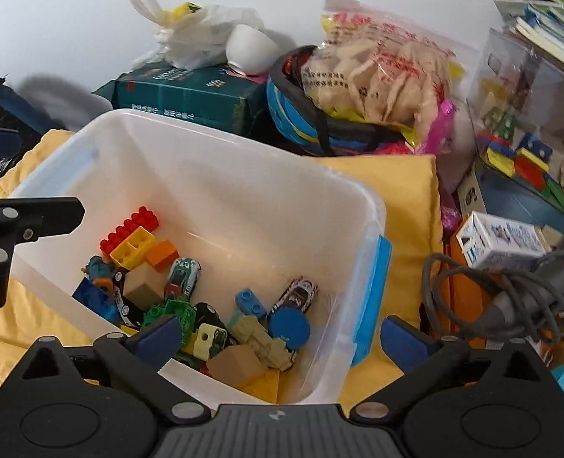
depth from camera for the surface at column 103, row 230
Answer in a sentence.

The surface at column 103, row 230 appears at a camera distance of 305 millimeters.

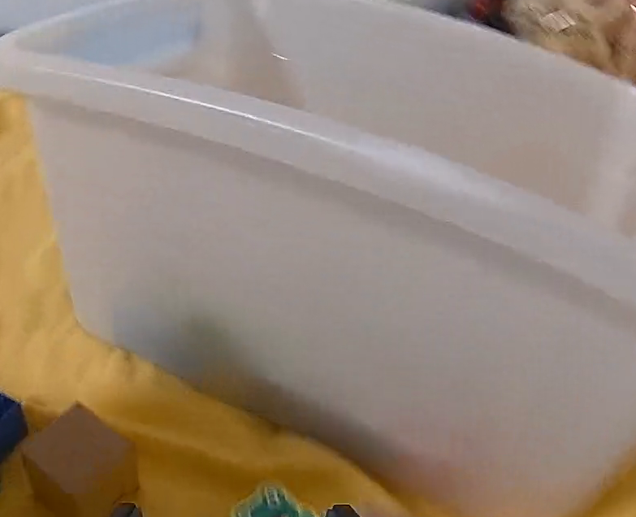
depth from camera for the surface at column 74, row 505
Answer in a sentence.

The surface at column 74, row 505 appears at a camera distance of 168 millimeters.

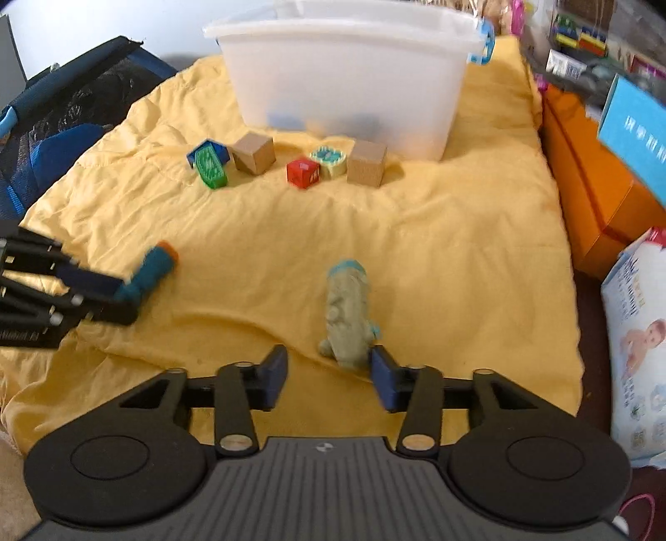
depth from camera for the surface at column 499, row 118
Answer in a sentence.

The surface at column 499, row 118 appears at a camera distance of 305 millimeters.

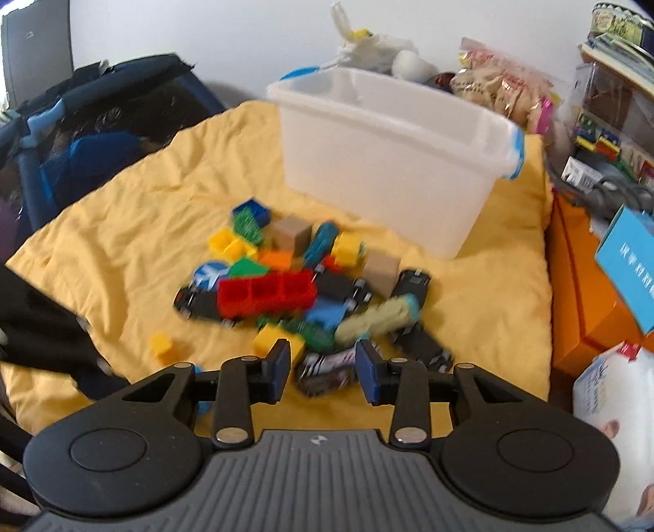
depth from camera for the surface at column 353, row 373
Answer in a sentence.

The surface at column 353, row 373 appears at a camera distance of 201 millimeters.

